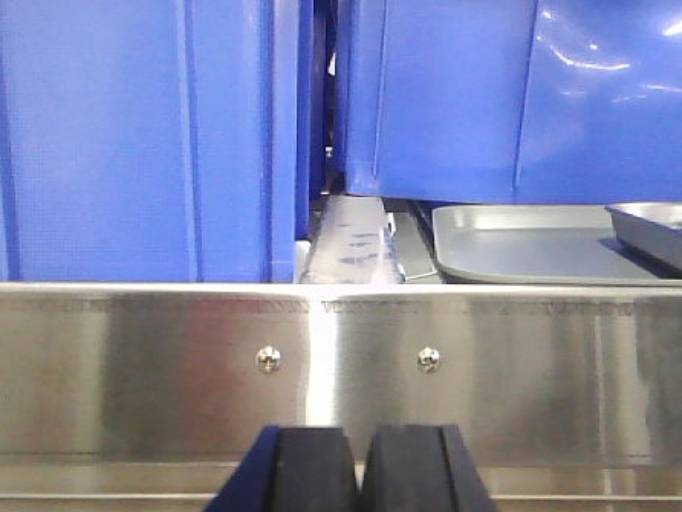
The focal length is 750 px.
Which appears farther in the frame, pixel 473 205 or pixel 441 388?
pixel 473 205

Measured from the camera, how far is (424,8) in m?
0.52

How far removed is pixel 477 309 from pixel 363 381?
48mm

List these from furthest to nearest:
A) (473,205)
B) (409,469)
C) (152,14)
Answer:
(473,205) → (152,14) → (409,469)

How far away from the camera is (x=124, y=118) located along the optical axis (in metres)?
0.27

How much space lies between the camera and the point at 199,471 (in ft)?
0.92

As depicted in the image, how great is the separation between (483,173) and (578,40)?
110 millimetres

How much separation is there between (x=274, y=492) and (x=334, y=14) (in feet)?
1.53

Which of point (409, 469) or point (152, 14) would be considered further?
point (152, 14)

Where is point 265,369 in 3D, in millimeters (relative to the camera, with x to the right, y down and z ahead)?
(-27, 40, 269)

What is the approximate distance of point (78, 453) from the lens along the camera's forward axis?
0.28 m

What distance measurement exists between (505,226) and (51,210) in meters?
0.29

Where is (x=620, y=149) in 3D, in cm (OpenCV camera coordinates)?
(19.8, -7.6, 53.9)

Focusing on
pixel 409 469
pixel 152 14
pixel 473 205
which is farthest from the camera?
pixel 473 205

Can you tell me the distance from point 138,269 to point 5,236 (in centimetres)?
4.8

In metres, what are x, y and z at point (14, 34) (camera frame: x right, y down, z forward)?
(-0.112, -0.076, 0.263)

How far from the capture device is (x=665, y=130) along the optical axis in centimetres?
53.8

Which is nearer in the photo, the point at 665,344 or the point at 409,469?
the point at 409,469

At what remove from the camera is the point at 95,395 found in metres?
0.27

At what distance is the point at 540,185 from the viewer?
1.773 ft

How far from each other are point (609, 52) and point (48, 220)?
40.2 cm

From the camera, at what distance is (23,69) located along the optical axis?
26.6 cm

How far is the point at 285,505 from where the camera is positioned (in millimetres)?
93
